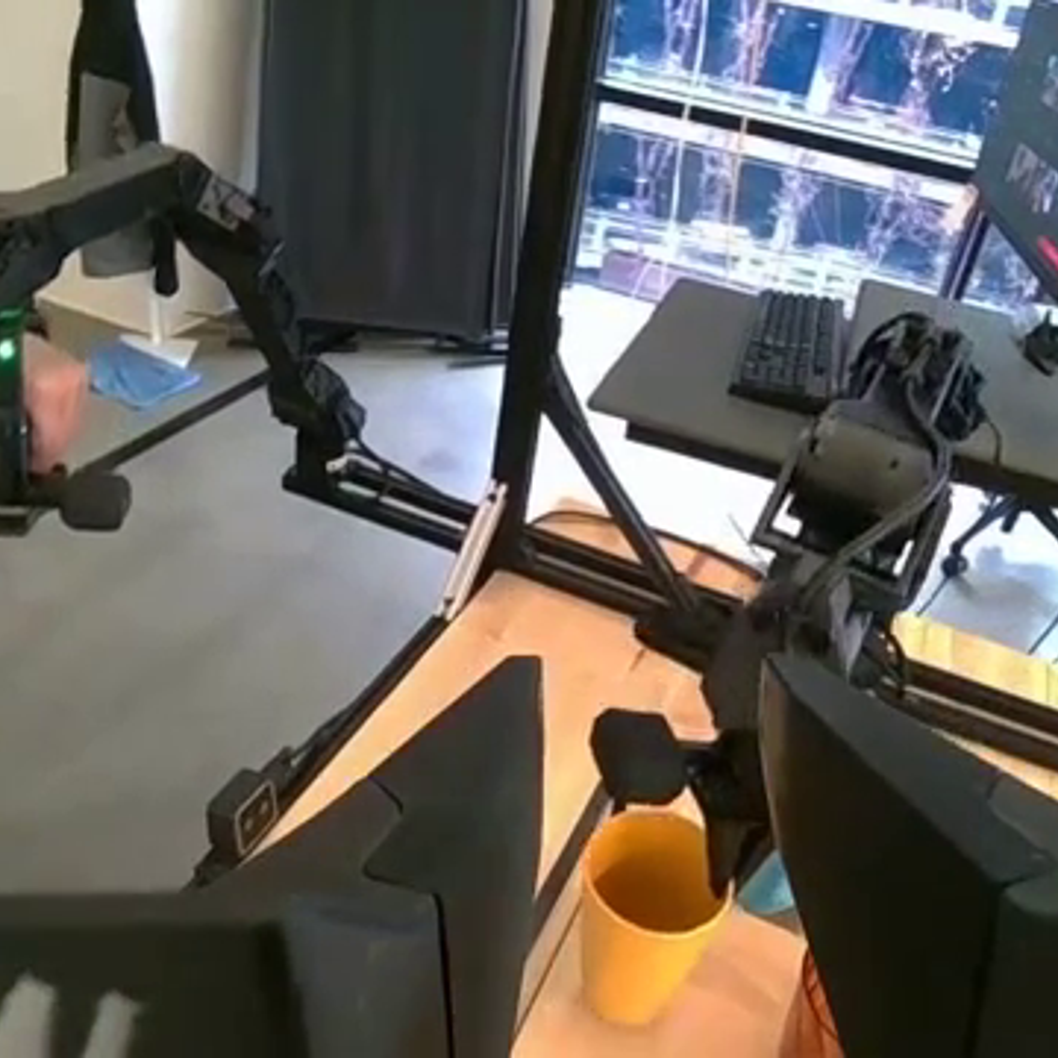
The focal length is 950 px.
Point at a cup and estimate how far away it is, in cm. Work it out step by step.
Location: (650, 900)
Opposite edges: (583, 918), (721, 918)
Size in pixels = 721 - 583 = 138 px
True size ≈ 8.3 cm
Distance = focal length × true size / size in pixels = 950 × 8.3 / 138 = 57.1 cm
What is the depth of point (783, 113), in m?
3.675
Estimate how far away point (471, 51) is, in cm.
296.4
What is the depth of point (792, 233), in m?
3.861
